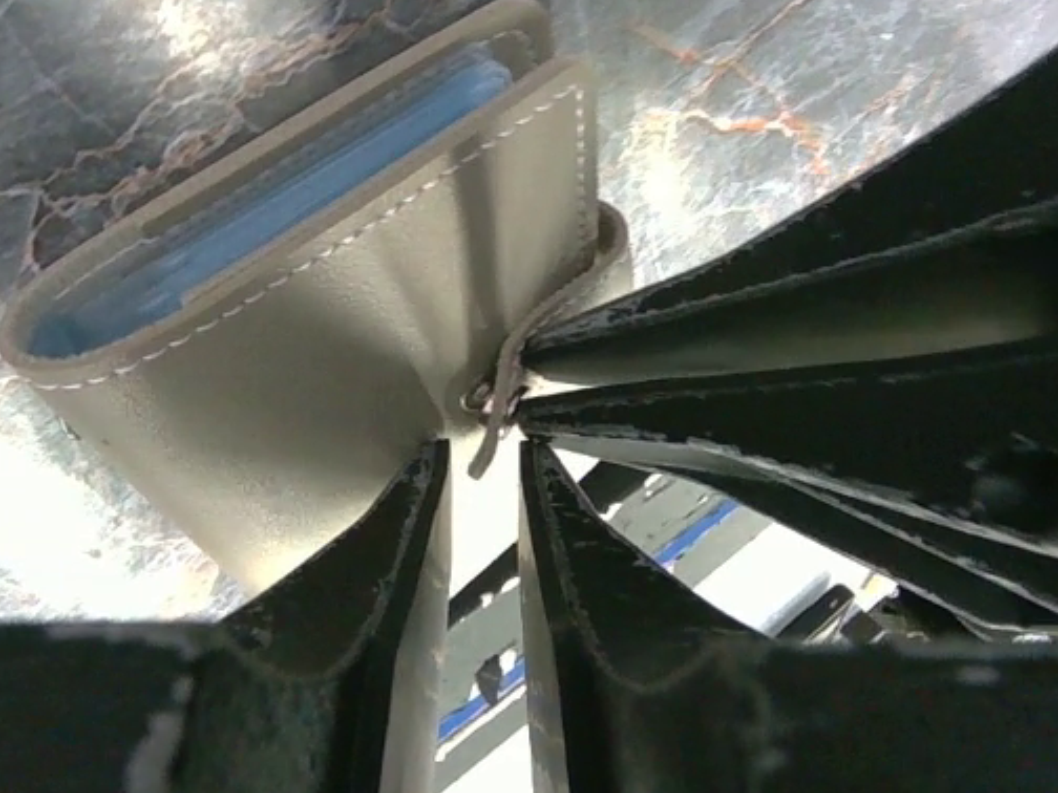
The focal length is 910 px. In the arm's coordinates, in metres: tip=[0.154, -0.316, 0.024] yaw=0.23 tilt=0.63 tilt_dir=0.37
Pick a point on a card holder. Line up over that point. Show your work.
Card holder: pixel (303, 322)
Going straight down, the gripper lands at: (480, 457)
Error right in the picture ≈ -0.024 m
Error up in the picture ≈ 0.042 m
Picture right, in the arm's axes = (cos(yaw), sin(yaw)) = (cos(0.23), sin(0.23)) = (0.974, 0.228)
Picture up, in the arm's axes = (-sin(yaw), cos(yaw)) = (-0.228, 0.974)
Move = error right * picture right + error up * picture up = -0.024 * (0.974, 0.228) + 0.042 * (-0.228, 0.974) = (-0.033, 0.035) m
Target = tip + move = (0.154, -0.316) + (-0.033, 0.035) = (0.121, -0.281) m
Length of the move = sqrt((-0.033)^2 + 0.035^2) = 0.048 m
Lined up before moving (within 0.02 m)? 0.048 >= 0.02, so no
